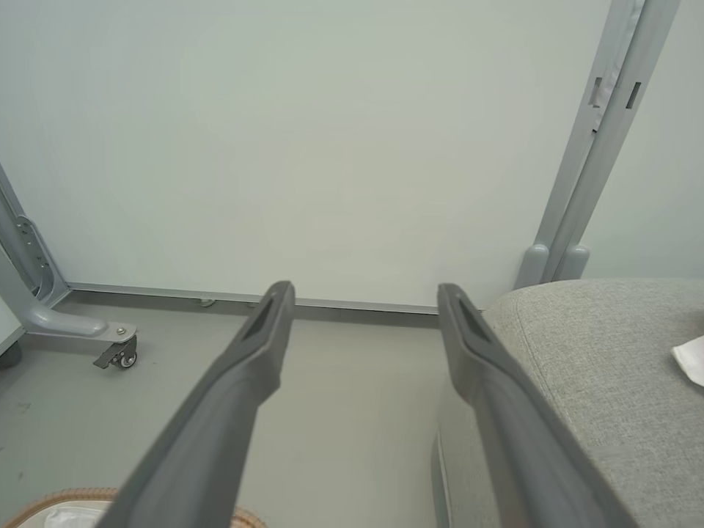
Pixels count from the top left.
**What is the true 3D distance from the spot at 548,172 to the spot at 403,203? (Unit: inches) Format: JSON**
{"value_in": 8.8}

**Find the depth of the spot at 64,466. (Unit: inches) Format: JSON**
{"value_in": 20.4}

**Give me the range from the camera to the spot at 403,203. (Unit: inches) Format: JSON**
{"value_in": 23.2}

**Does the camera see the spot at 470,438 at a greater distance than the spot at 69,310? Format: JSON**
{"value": false}

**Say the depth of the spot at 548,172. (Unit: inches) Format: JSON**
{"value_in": 21.3}

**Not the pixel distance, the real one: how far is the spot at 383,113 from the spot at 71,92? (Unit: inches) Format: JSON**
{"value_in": 18.6}

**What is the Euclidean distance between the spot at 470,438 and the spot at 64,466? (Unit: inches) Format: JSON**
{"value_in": 23.2}

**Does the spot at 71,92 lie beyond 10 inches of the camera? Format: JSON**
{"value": true}

